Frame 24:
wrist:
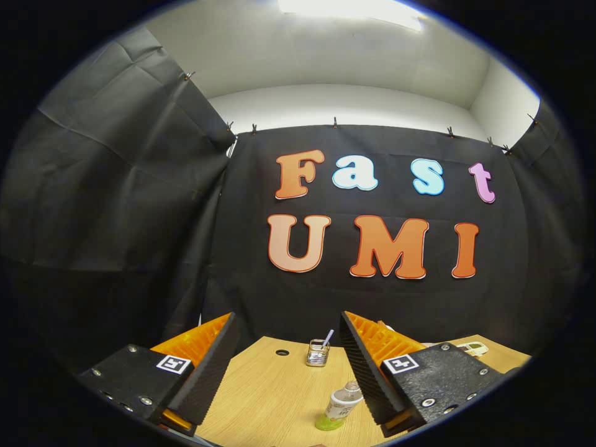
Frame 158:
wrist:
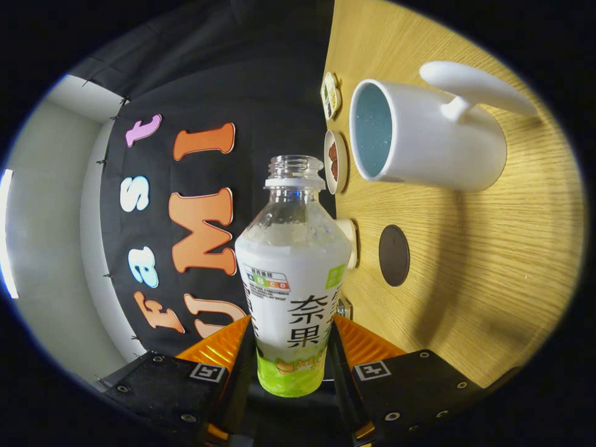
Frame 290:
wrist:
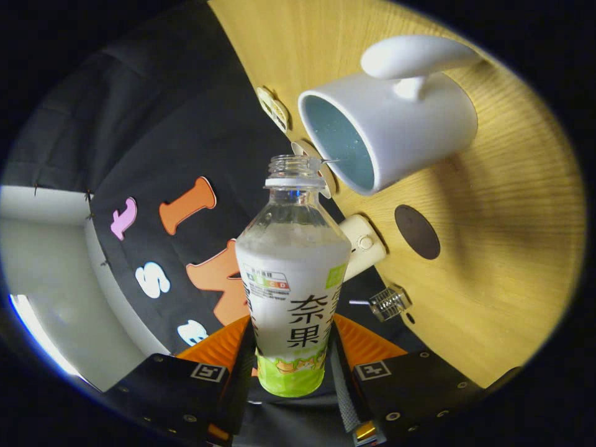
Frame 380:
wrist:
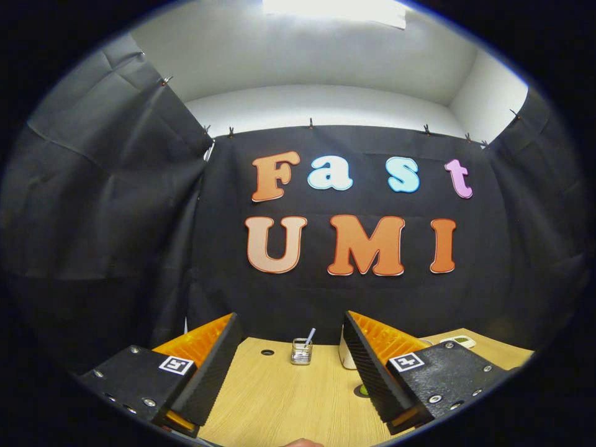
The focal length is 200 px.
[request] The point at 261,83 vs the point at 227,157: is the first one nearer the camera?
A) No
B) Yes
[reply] A) No
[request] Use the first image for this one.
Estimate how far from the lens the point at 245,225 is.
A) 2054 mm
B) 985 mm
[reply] B) 985 mm
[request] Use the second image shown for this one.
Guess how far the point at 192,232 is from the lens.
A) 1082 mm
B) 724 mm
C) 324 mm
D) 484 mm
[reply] B) 724 mm
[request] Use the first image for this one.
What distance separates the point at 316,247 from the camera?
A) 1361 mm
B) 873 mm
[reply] B) 873 mm
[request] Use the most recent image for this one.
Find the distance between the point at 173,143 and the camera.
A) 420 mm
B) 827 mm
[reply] B) 827 mm
